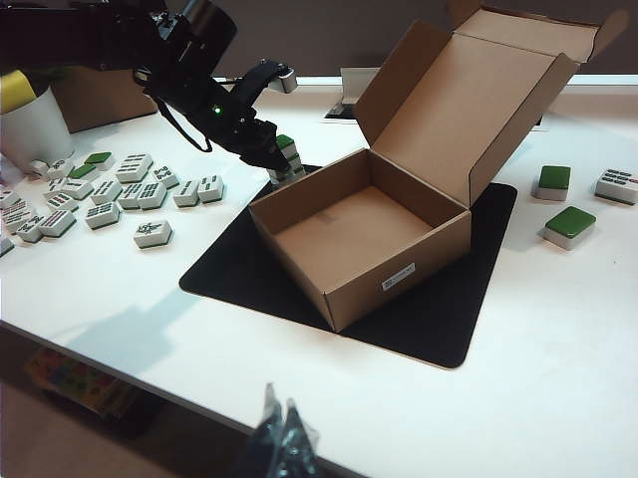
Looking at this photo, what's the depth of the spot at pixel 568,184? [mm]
575 millimetres.

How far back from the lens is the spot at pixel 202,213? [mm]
700 millimetres.

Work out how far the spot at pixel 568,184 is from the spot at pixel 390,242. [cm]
23.9 centimetres.

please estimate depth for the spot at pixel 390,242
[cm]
55.8 centimetres.

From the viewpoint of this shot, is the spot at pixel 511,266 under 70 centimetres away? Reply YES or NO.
YES.

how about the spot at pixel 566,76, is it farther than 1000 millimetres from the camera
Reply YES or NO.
NO.

